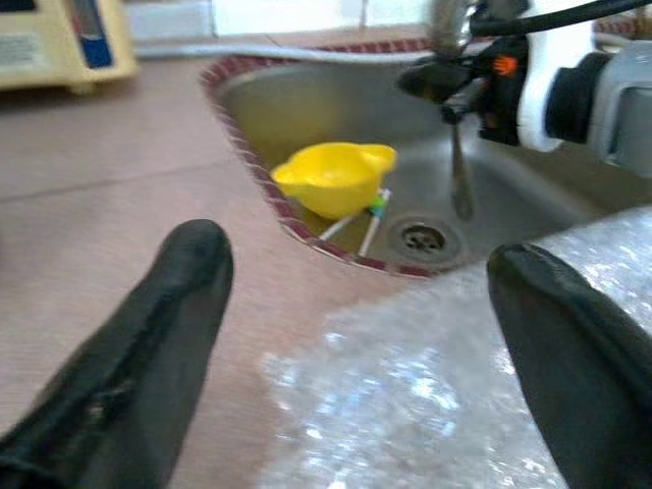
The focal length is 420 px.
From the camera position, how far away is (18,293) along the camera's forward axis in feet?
0.56

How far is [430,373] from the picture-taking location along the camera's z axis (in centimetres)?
11.9

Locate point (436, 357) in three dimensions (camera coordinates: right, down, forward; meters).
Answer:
(0.032, 0.033, 0.121)

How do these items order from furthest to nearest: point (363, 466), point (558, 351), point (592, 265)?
1. point (592, 265)
2. point (363, 466)
3. point (558, 351)

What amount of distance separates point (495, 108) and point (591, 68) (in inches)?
2.07

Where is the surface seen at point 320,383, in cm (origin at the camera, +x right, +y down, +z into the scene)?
(-0.2, 4.3, 12.6)

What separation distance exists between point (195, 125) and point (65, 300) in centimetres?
16.4

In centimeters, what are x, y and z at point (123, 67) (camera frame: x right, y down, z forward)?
(-14.7, -12.7, 29.3)

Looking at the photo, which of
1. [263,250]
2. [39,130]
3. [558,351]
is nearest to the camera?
[558,351]

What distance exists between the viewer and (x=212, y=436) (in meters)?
0.13

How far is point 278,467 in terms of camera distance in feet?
0.40

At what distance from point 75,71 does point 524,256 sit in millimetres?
308

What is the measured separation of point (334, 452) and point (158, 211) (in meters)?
0.16

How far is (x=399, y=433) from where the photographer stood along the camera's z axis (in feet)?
0.36

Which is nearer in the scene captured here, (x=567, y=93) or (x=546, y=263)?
(x=546, y=263)

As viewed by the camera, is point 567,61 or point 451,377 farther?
point 567,61

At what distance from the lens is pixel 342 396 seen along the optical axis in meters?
0.12

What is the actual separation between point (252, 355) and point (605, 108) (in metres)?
0.22

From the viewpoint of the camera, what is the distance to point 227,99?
380mm

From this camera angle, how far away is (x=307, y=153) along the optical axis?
47.0cm

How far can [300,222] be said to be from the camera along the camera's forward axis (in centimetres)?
21.9

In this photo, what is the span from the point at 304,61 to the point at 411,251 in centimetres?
23.2
